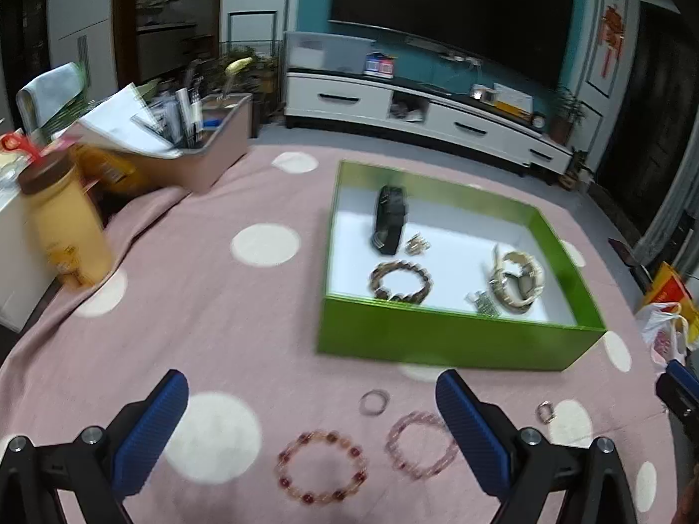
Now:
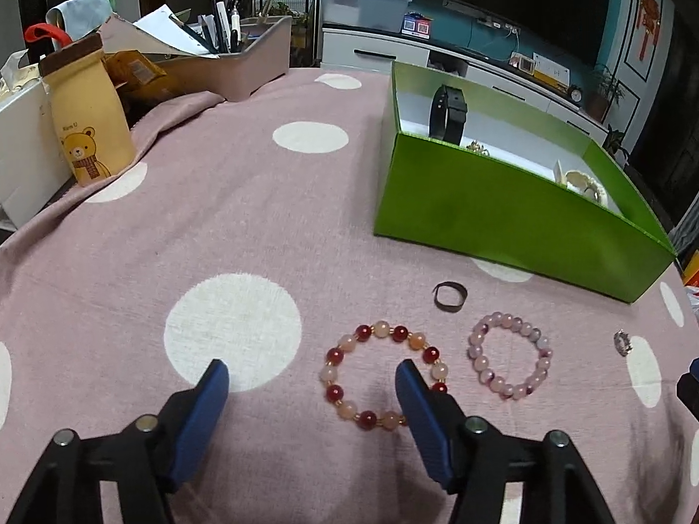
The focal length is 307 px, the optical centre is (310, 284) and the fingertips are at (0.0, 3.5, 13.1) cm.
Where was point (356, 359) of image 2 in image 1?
[300, 457]
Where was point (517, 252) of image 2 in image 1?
[438, 357]
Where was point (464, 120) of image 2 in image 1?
[403, 222]
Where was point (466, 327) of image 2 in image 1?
[387, 426]
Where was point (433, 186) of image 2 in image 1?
[357, 327]
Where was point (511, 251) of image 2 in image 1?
[433, 357]
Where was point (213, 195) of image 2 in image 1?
[185, 315]
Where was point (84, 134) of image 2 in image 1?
[66, 253]
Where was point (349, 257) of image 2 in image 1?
[296, 375]
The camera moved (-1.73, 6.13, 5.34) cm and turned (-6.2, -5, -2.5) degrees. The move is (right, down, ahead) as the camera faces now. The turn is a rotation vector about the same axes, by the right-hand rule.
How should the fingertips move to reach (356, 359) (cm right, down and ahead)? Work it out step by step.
Same point in image 1: (300, 457)
Lens distortion: too large to triangulate
Depth ≈ 14.5 cm
Right of the camera = (x − centre x) × depth / focal length = (356 − 310) × 14.5 / 307 = 2.2 cm
Down from the camera = (y − centre y) × depth / focal length = (359 − 284) × 14.5 / 307 = 3.5 cm
Offset = (right, down, depth) − fingertips = (2.2, 3.5, 14.5) − (0.0, 3.5, 13.1) = (2.2, 0.0, 1.4) cm
Between the fingers? maybe
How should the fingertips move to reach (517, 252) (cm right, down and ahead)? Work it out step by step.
Same point in image 1: (438, 357)
Lens distortion: too large to triangulate
Depth ≈ 17.1 cm
Right of the camera ≈ 13.9 cm
Down from the camera ≈ -2.1 cm
Offset = (right, down, depth) − fingertips = (13.9, -2.1, 17.1) − (0.0, 3.5, 13.1) = (13.9, -5.6, 4.0) cm
Between the fingers? no
